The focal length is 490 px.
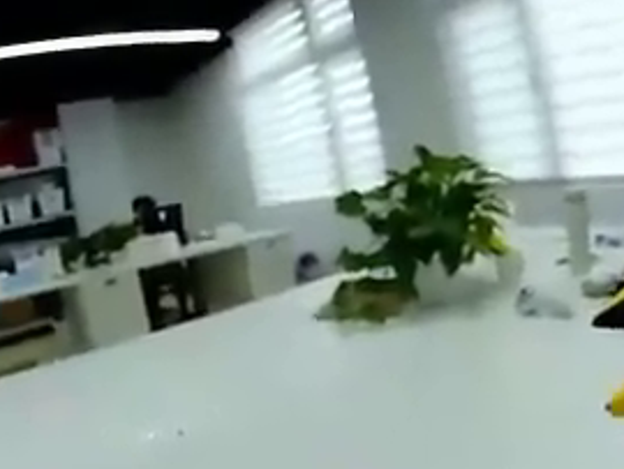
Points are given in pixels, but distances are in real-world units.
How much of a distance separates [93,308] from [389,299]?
2433 millimetres

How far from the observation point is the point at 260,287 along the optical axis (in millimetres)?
3716

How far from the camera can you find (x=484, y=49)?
2.65 metres

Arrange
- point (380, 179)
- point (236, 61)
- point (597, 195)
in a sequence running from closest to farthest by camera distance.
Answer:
point (597, 195) → point (380, 179) → point (236, 61)

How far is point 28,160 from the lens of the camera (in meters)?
4.76

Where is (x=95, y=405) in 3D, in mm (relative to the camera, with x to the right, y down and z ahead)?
(-377, 304, 768)

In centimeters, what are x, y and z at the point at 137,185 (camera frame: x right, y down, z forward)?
(-203.5, -60.0, 550.3)

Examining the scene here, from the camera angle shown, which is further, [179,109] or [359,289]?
[179,109]

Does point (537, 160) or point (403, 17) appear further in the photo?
point (403, 17)

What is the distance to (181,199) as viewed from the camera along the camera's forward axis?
583.0 centimetres

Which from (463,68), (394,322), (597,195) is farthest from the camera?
(463,68)

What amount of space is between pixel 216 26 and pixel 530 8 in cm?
336.2

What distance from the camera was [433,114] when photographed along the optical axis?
10.006 ft

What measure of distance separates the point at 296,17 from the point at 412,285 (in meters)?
3.52

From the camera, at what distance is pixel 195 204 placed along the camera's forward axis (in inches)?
230.80

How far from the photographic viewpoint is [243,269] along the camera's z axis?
12.289 ft

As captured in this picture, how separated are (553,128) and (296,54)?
236.0 cm

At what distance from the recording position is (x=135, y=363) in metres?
0.99

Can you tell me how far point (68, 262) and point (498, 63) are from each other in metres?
3.19

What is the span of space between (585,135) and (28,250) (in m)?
5.12

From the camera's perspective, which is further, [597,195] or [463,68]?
[463,68]

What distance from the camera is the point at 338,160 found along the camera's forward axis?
388.4 centimetres

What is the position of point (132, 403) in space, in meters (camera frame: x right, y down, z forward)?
(-0.304, 0.293, 0.770)
